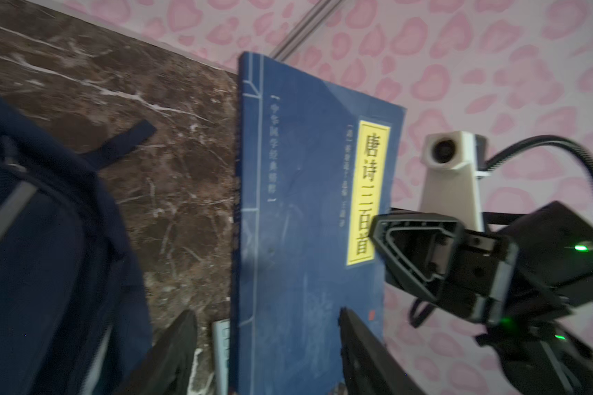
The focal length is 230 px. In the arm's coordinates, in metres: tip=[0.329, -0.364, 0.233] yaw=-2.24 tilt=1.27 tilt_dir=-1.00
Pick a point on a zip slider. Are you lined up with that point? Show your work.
Zip slider: pixel (9, 145)
Spot straight below the gripper: (113, 355)
Offset right in the image ≈ -0.127 m
Offset up in the image ≈ 0.128 m
Image right, in the arm's axes = (cos(yaw), sin(yaw)) = (cos(-2.24), sin(-2.24)) = (-0.620, -0.784)
Image up, in the arm's axes = (-sin(yaw), cos(yaw)) = (0.784, -0.620)
Move = offset right * image right + offset up * image up = -0.127 * (-0.620, -0.784) + 0.128 * (0.784, -0.620) = (0.179, 0.020) m
Target = tip + move = (0.329, -0.364) + (0.179, 0.020) = (0.508, -0.344) m
Distance to move = sqrt(0.179^2 + 0.020^2) = 0.180 m
Lined up (within 0.02 m)? 0.180 >= 0.02, so no
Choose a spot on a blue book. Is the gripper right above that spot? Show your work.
Blue book: pixel (320, 133)
Spot straight below the gripper: (113, 355)
Offset right in the image ≈ 0.009 m
Offset up in the image ≈ 0.086 m
Image right, in the arm's axes = (cos(yaw), sin(yaw)) = (cos(-2.24), sin(-2.24)) = (-0.620, -0.784)
Image up, in the arm's axes = (-sin(yaw), cos(yaw)) = (0.784, -0.620)
Move = offset right * image right + offset up * image up = 0.009 * (-0.620, -0.784) + 0.086 * (0.784, -0.620) = (0.062, -0.060) m
Target = tip + move = (0.329, -0.364) + (0.062, -0.060) = (0.391, -0.424) m
Distance to move = sqrt(0.062^2 + (-0.060)^2) = 0.086 m
Lined up (within 0.02 m)? 0.086 >= 0.02, so no
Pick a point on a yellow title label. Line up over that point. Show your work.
Yellow title label: pixel (373, 133)
Spot straight below the gripper: (113, 355)
Offset right in the image ≈ 0.050 m
Offset up in the image ≈ 0.107 m
Image right, in the arm's axes = (cos(yaw), sin(yaw)) = (cos(-2.24), sin(-2.24)) = (-0.620, -0.784)
Image up, in the arm's axes = (-sin(yaw), cos(yaw)) = (0.784, -0.620)
Move = offset right * image right + offset up * image up = 0.050 * (-0.620, -0.784) + 0.107 * (0.784, -0.620) = (0.053, -0.106) m
Target = tip + move = (0.329, -0.364) + (0.053, -0.106) = (0.382, -0.470) m
Distance to move = sqrt(0.053^2 + (-0.106)^2) = 0.119 m
Lined up to begin with (within 0.02 m)? 0.119 >= 0.02, so no
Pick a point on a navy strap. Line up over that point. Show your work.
Navy strap: pixel (120, 145)
Spot straight below the gripper: (113, 355)
Offset right in the image ≈ -0.056 m, ignoring height (the point only appears right of the landing spot because of the viewpoint)
Offset up in the image ≈ 0.217 m
Image right, in the arm's axes = (cos(yaw), sin(yaw)) = (cos(-2.24), sin(-2.24)) = (-0.620, -0.784)
Image up, in the arm's axes = (-sin(yaw), cos(yaw)) = (0.784, -0.620)
Move = offset right * image right + offset up * image up = -0.056 * (-0.620, -0.784) + 0.217 * (0.784, -0.620) = (0.205, -0.091) m
Target = tip + move = (0.329, -0.364) + (0.205, -0.091) = (0.534, -0.455) m
Distance to move = sqrt(0.205^2 + (-0.091)^2) = 0.224 m
Lined up to begin with (within 0.02 m)? 0.224 >= 0.02, so no
